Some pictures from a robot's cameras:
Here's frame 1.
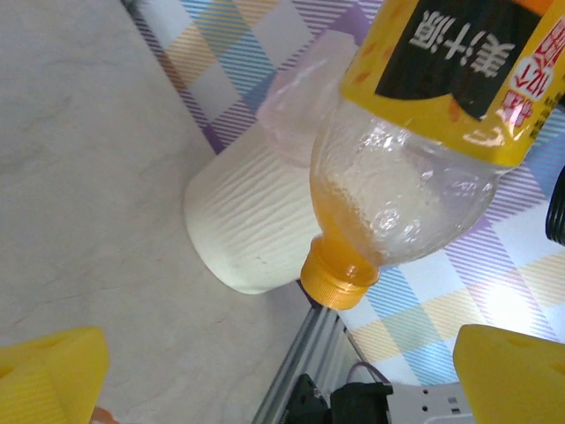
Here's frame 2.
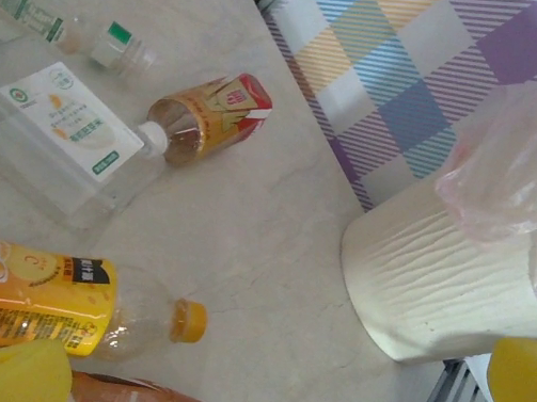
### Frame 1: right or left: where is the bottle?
Right

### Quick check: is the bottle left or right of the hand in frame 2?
Left

